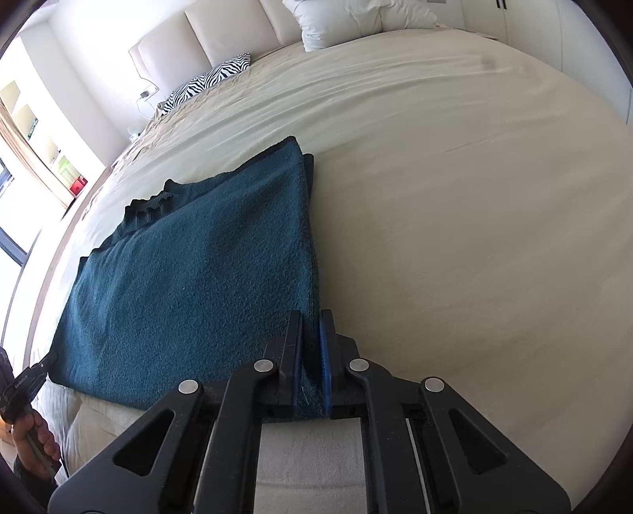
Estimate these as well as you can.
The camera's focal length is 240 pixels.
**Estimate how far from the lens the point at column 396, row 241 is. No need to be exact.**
~17 centimetres

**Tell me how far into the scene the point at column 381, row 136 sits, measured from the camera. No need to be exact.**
~24 centimetres

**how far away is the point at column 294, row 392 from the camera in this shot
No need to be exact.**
~7 centimetres

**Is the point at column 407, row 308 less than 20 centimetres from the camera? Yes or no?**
yes

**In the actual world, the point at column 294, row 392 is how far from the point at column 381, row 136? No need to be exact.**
~25 centimetres

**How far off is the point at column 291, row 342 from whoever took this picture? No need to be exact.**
~9 centimetres

